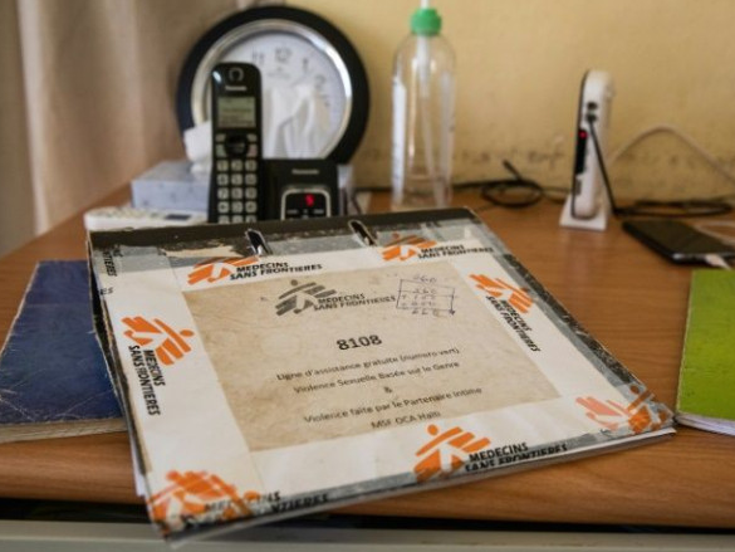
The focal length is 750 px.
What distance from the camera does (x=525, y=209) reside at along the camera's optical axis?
0.96 metres

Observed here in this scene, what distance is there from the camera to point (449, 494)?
0.42 meters

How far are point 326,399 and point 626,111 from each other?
2.36 feet

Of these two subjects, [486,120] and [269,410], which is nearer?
[269,410]

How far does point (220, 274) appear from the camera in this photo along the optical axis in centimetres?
54

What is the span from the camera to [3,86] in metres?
1.01

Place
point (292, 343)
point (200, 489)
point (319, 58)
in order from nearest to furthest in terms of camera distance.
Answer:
1. point (200, 489)
2. point (292, 343)
3. point (319, 58)

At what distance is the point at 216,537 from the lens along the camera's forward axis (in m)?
0.42

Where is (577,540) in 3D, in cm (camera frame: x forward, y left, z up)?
(45, -13, -16)

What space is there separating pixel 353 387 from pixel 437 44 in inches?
23.0

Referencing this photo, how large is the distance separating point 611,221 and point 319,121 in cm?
38

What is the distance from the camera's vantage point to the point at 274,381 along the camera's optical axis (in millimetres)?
464

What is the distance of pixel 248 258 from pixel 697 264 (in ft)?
1.60

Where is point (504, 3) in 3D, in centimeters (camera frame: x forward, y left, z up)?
(96, -18, 35)

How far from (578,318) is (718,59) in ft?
1.76

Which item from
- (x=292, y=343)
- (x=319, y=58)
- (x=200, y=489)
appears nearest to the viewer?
(x=200, y=489)

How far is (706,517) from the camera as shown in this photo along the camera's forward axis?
0.43 metres

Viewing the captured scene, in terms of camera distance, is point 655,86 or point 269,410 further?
point 655,86

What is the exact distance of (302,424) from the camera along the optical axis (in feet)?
1.42

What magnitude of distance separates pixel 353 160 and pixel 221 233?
0.48m

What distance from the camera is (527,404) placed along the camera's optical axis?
0.47 metres

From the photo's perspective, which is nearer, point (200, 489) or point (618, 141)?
point (200, 489)

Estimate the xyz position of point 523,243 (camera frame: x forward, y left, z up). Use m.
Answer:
(0.83, -0.17, 0.04)
